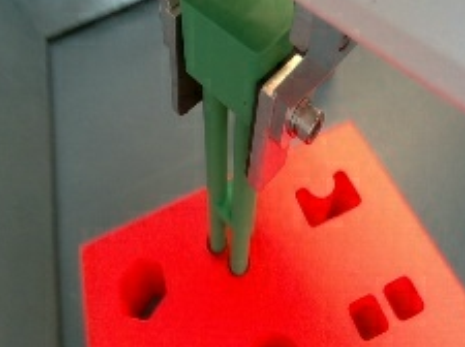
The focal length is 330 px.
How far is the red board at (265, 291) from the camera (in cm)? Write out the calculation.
Real size: about 24.4 cm
Edges: (85, 291), (463, 291)
Size in the image = 463 - 85 = 378 px
Depth = focal length * real size / size in the image = 330 * 24.4 / 378 = 21.3 cm
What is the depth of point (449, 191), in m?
0.282
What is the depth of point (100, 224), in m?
0.314
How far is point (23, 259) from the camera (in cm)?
27.4
